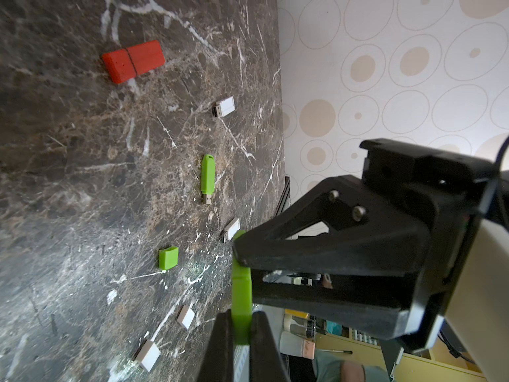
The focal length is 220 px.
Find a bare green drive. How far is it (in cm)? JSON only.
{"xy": [207, 175], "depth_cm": 26.1}
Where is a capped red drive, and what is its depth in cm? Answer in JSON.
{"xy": [133, 62], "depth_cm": 15.9}
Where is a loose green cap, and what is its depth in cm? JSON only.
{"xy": [168, 262], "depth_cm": 20.6}
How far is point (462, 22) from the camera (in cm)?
48.7
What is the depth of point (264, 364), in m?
0.066
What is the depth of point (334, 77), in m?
0.615
